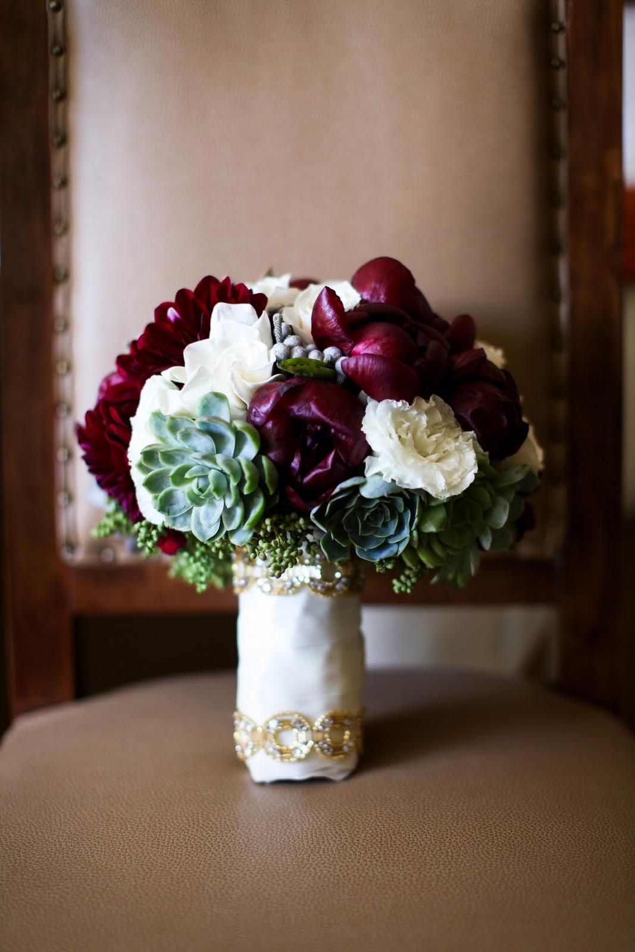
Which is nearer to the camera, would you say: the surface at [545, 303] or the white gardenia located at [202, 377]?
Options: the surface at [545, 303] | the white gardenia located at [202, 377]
the white gardenia located at [202, 377]
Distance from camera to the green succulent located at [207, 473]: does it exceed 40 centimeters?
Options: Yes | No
Yes
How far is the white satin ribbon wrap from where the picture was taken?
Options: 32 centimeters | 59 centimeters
59 centimeters
